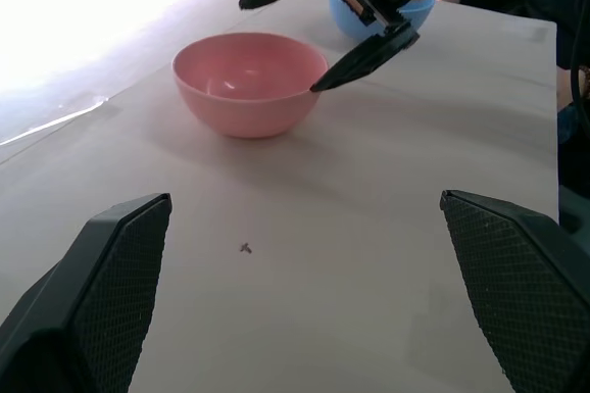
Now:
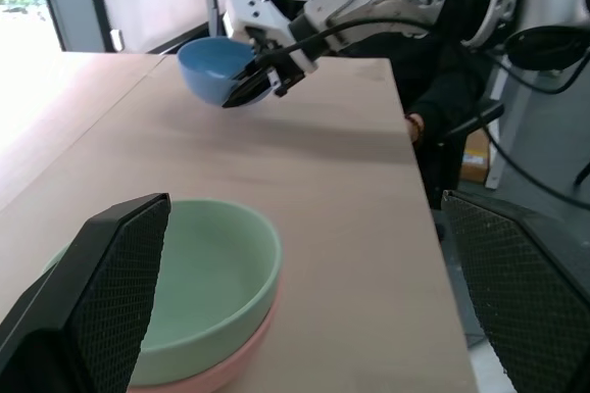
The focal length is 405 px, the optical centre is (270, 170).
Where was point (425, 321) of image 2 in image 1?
hidden
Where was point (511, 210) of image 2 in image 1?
on the gripper
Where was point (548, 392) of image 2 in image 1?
on the gripper
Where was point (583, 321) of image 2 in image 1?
on the gripper
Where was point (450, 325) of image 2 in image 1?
hidden
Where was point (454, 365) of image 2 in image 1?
hidden
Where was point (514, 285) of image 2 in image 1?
on the gripper
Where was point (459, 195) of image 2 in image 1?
on the gripper
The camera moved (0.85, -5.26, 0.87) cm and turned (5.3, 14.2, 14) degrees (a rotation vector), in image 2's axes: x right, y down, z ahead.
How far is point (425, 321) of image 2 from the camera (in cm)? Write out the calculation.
Match in image 1: hidden, so can't triangulate
Estimated depth ≈ 27.3 cm
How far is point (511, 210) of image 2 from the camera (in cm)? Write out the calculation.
Match in image 1: it moves with the camera, so can't triangulate
Estimated depth ≈ 7.7 cm
